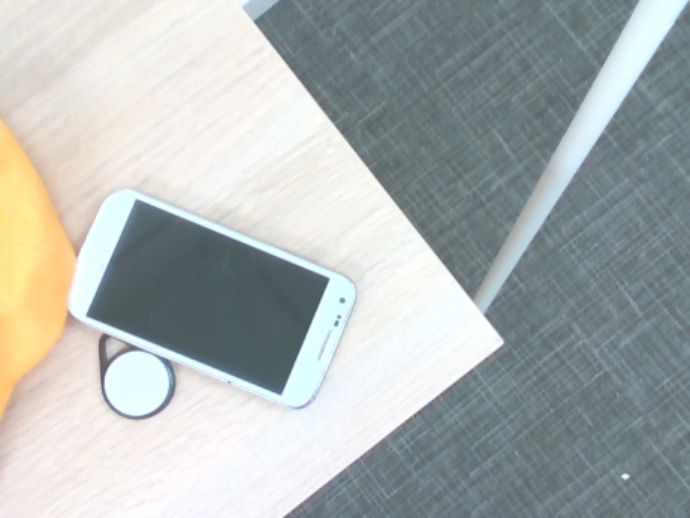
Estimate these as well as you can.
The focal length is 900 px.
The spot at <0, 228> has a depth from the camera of 392 millimetres.
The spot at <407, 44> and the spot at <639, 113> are 307 millimetres apart.
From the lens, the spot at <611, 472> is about 1118 millimetres away.
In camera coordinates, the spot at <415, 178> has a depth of 1151 millimetres.
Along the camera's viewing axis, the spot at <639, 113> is 1142 millimetres out.
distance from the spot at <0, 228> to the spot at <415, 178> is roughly 799 millimetres
